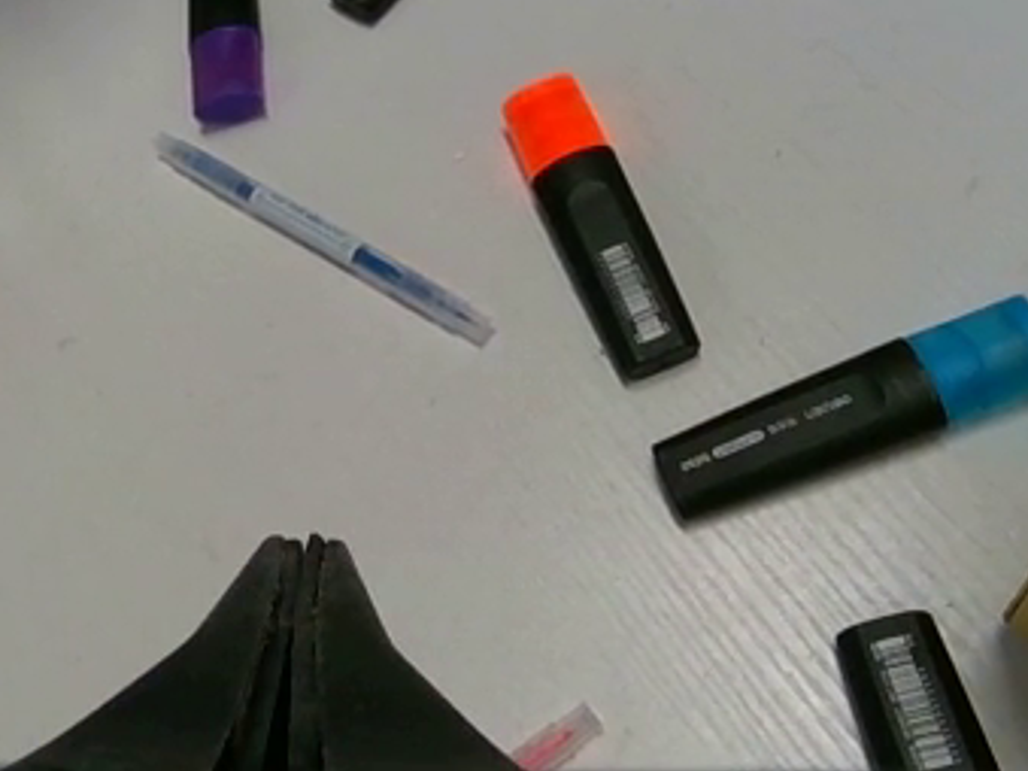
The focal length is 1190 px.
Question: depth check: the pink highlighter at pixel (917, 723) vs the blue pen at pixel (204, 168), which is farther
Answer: The blue pen

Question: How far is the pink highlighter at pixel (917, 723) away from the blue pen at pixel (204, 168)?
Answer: 29.1cm

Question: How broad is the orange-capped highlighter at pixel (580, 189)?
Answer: 2.7cm

